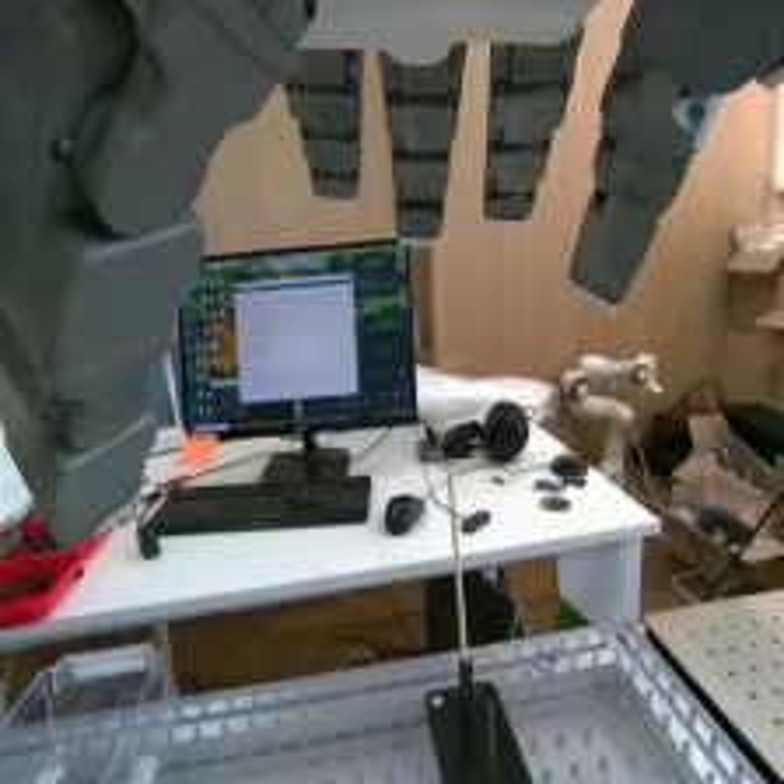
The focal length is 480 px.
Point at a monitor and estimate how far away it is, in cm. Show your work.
Location: (306, 341)
Edges: (183, 347), (410, 335)
Size in pixels = sqrt((410 - 183)^2 + (347 - 335)^2) = 227 px
Physical size ≈ 52.1 cm
Depth = focal length * physical size / size in pixels = 480 * 52.1 / 227 = 110.2 cm
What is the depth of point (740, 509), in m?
1.991
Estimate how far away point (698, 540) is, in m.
2.032
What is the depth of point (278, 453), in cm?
121.7
